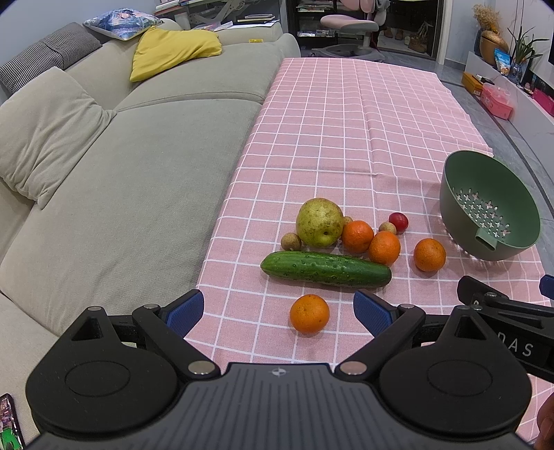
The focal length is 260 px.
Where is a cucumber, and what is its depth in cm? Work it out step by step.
Location: (304, 266)
Endpoints: (263, 260), (391, 277)
Size in pixels = sqrt((391 - 263)^2 + (277 - 260)^2) = 129 px
Actual size: about 15.8 cm
Depth = focal length * actual size / size in pixels = 260 * 15.8 / 129 = 31.8 cm
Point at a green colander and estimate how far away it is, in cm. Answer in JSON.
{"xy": [489, 213], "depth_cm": 35.6}
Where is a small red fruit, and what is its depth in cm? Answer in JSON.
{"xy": [397, 219], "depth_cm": 34.3}
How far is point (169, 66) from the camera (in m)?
0.90
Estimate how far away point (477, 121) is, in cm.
128.7
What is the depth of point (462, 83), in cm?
169.5
